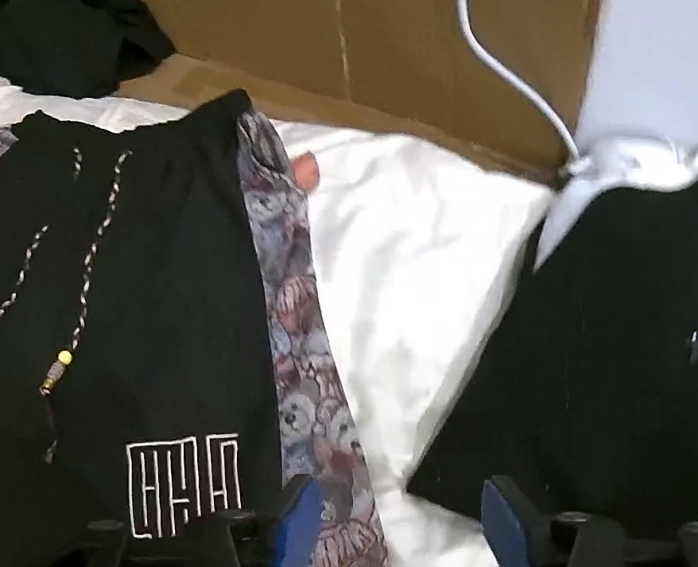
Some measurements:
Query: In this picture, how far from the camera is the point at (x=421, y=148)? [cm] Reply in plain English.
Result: The camera is 50.3 cm from the point at (x=421, y=148).
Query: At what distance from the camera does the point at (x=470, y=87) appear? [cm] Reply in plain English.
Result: Approximately 49.0 cm.
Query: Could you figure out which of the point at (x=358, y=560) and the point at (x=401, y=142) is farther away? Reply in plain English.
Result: It's the point at (x=401, y=142).
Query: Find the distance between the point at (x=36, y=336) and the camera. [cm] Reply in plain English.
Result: Roughly 43.7 cm from the viewpoint.
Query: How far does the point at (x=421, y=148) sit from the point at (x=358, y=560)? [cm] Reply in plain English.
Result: About 33.9 cm apart.
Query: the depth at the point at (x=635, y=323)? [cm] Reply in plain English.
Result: It's about 33.2 cm away.
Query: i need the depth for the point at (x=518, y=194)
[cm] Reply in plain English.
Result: That's 47.0 cm.
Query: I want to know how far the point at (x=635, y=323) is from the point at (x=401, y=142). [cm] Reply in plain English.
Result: Roughly 26.5 cm in a straight line.
